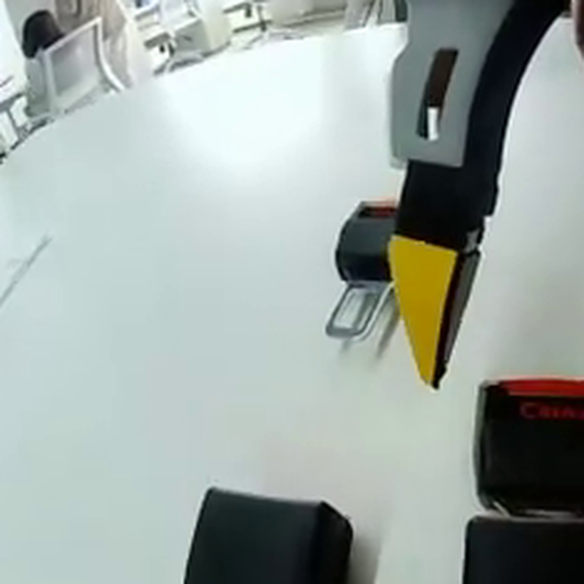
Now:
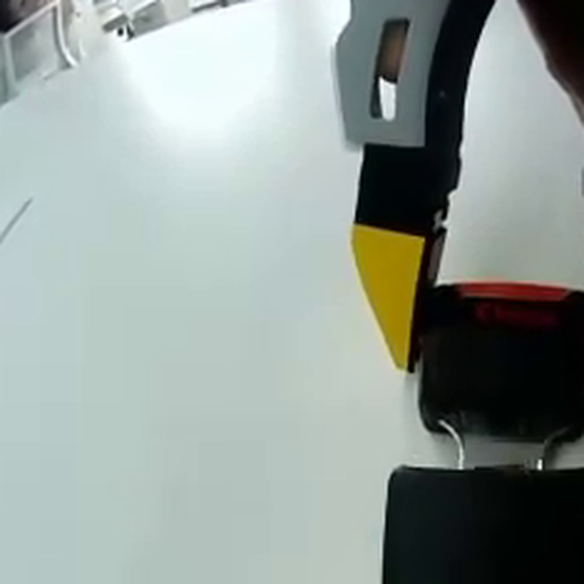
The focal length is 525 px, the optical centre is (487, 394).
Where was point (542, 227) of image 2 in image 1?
hidden
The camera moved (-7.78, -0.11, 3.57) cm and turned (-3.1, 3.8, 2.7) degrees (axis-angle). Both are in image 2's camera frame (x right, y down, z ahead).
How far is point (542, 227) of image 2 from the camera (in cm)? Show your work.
In image 1: hidden, so can't triangulate
Estimated depth ≈ 19.9 cm
